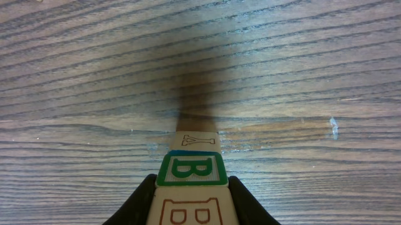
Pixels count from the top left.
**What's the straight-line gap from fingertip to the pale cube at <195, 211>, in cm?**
2.5 centimeters

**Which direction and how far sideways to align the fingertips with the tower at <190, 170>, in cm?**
Left by 0.3 centimeters

